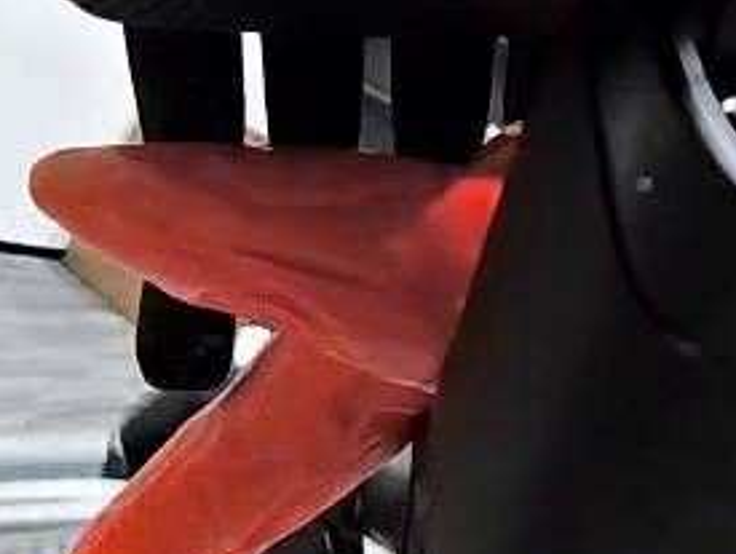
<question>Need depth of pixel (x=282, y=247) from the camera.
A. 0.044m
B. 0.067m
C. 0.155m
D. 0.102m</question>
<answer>D</answer>
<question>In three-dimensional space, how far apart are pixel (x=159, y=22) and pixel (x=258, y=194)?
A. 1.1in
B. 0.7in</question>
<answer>A</answer>
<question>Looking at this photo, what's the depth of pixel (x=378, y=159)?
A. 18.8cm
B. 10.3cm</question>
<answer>B</answer>
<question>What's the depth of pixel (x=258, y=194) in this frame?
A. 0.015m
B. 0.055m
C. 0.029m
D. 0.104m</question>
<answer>D</answer>
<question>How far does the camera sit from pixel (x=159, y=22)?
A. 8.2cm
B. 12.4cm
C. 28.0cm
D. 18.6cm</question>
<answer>A</answer>
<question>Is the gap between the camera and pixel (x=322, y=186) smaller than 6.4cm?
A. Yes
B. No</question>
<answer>B</answer>
